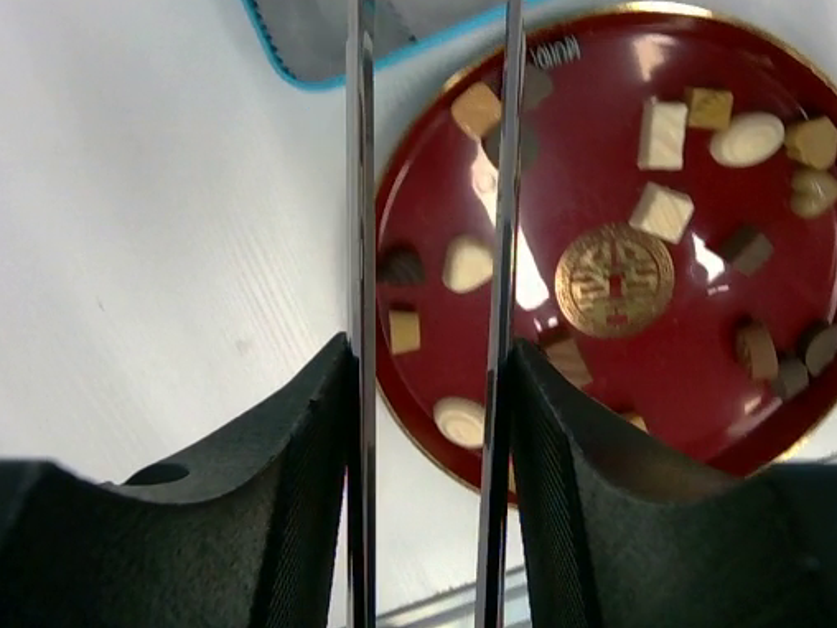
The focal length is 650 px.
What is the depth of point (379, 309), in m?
0.38
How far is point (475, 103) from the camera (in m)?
0.34
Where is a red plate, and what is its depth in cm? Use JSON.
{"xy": [674, 371], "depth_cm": 39.9}
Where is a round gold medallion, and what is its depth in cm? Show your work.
Pixel: (615, 272)
Edge pixels: (556, 281), (673, 281)
Size in the image = 673 - 556 = 117 px
Physical size: about 7.0 cm
Depth = focal length * physical size / size in the image = 650 * 7.0 / 117 = 38.9 cm
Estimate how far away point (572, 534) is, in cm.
7.1
